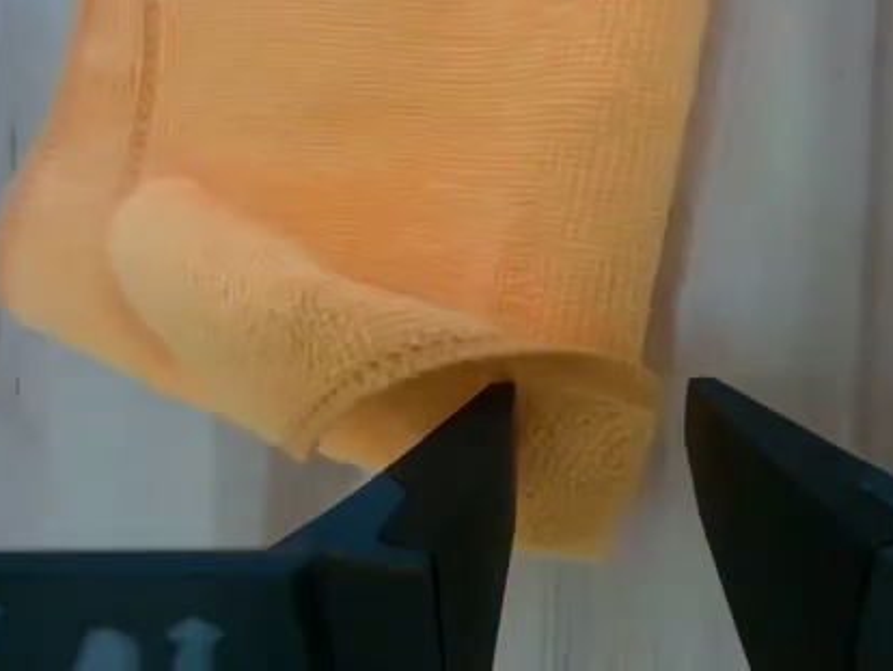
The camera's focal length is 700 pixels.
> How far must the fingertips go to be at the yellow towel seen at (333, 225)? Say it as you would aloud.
seventy-one millimetres
